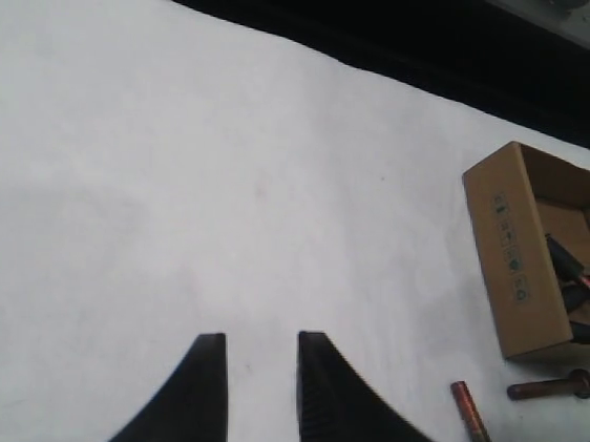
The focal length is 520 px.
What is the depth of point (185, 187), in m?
0.304
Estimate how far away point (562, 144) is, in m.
0.504
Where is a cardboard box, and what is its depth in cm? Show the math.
Location: (525, 194)
Opposite edges: (526, 146), (526, 359)
Apparent size = 359 - 146 = 213 px
Real size ≈ 15.5 cm
Distance from the camera = focal length · real size / apparent size = 520 · 15.5 / 213 = 37.8 cm
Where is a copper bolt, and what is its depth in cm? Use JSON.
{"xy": [481, 441], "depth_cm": 31.0}
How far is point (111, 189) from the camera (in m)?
0.284
